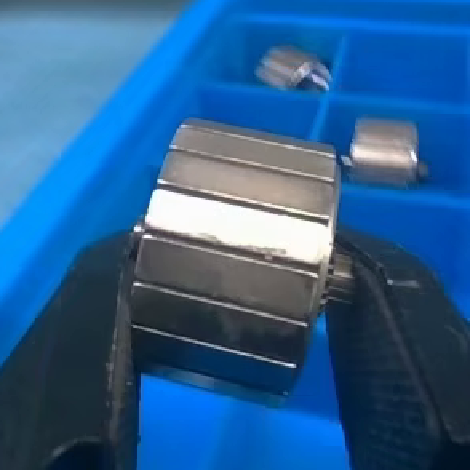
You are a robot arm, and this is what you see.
the ribbed silvery roller at pixel (238, 269) grip opening:
2.9 centimeters
the ribbed silvery roller at pixel (238, 269) camera distance:
8.0 centimeters
